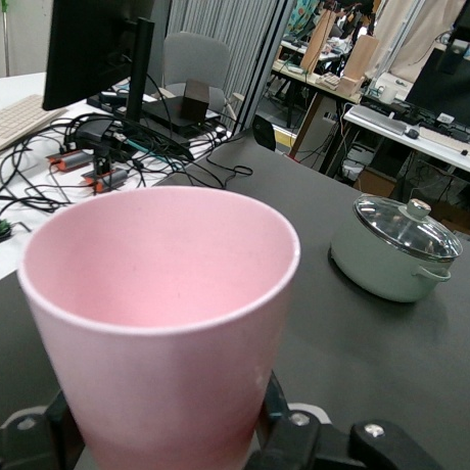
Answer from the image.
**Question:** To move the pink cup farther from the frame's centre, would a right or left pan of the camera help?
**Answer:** right

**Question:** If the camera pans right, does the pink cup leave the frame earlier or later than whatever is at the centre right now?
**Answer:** earlier

